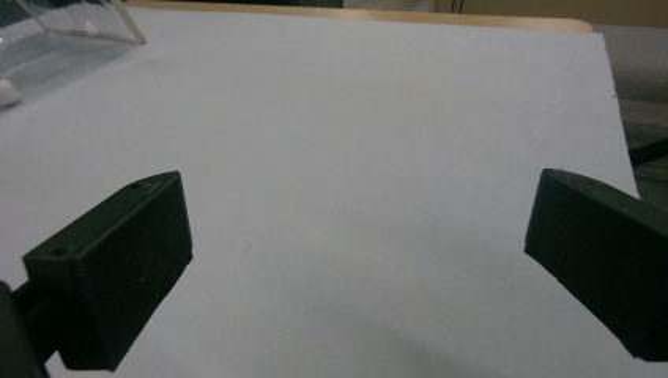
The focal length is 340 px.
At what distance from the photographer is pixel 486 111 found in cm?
24.7

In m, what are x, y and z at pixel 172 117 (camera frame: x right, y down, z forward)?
(-0.135, -0.060, 0.287)

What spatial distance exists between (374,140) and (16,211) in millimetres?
237

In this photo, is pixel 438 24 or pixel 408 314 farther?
pixel 438 24

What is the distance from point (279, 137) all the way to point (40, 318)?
0.675 feet

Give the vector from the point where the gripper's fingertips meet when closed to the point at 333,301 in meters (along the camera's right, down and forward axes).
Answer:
(-0.009, 0.044, 0.041)

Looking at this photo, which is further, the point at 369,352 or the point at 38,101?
the point at 38,101

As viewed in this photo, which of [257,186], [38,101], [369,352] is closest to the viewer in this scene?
[369,352]

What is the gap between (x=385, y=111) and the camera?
0.26 m

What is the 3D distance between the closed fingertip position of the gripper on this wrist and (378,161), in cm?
11.1

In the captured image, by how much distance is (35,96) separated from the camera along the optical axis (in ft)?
1.12

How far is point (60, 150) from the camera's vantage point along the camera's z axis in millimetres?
267

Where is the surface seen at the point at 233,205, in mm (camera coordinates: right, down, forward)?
(-59, 10, 203)

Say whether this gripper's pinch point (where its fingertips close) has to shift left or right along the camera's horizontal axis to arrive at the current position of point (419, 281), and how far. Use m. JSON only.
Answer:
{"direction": "right", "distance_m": 0.030}

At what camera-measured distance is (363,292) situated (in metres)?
0.15

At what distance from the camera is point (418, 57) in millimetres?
323

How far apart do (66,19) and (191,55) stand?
227 millimetres

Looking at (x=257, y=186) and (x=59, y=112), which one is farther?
(x=59, y=112)

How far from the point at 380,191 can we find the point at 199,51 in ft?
1.01

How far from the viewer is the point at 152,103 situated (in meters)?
0.31

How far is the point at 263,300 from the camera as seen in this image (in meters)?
0.16

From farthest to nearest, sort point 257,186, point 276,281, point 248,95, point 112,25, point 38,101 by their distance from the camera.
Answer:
point 112,25 > point 38,101 > point 248,95 > point 257,186 > point 276,281

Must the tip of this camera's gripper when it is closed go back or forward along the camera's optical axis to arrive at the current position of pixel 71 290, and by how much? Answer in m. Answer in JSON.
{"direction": "back", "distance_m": 0.058}

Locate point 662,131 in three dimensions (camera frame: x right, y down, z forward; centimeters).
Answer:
(119.0, -20.7, 123.2)

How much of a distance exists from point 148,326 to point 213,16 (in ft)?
1.49

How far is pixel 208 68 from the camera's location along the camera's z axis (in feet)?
1.16

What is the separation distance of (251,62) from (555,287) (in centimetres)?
32.5
